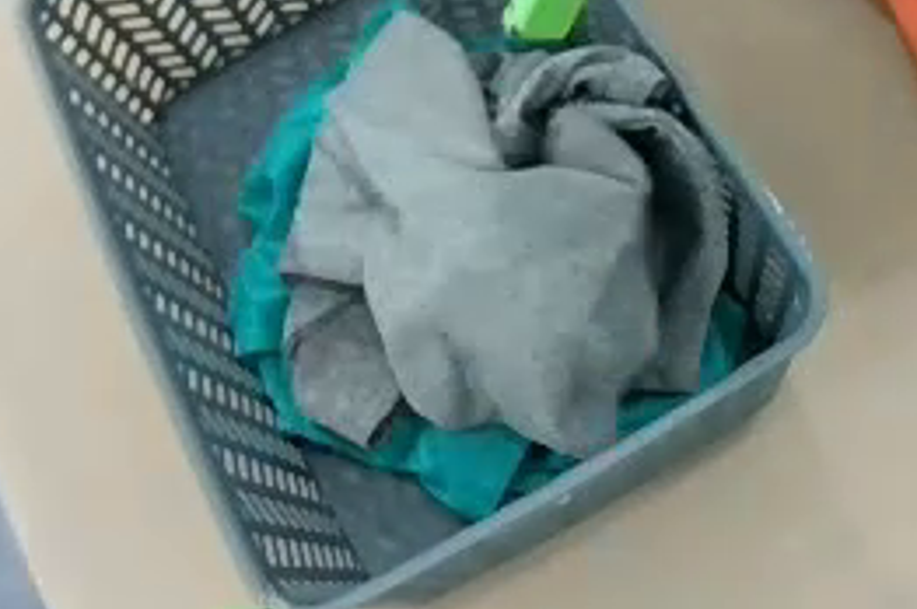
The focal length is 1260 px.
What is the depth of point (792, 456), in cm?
52.9
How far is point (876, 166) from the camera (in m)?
0.570
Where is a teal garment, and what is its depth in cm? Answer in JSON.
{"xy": [474, 470], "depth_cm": 50.8}
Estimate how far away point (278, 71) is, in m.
0.612
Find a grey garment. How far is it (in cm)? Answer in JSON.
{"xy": [505, 257], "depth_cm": 42.9}
